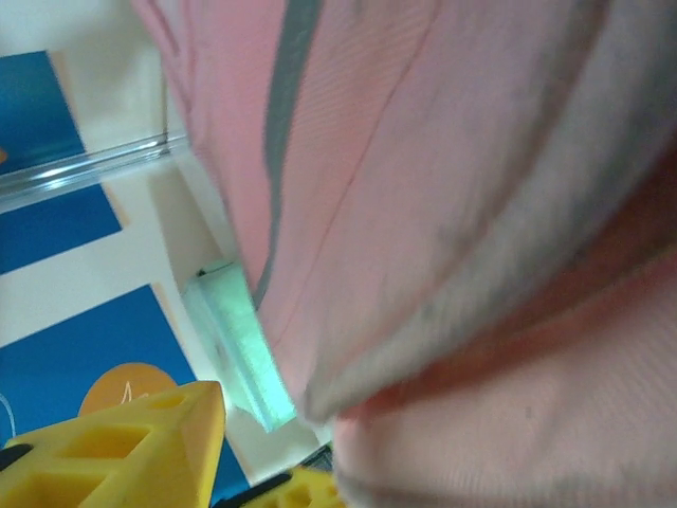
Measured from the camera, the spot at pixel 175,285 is seventy-four centimetres away.
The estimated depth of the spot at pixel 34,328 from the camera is sixty-five centimetres.
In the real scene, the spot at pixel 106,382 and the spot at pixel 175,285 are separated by nineteen centimetres, point to point.
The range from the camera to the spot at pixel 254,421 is seventy-two centimetres.
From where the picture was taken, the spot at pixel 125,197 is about seventy-five centimetres away.
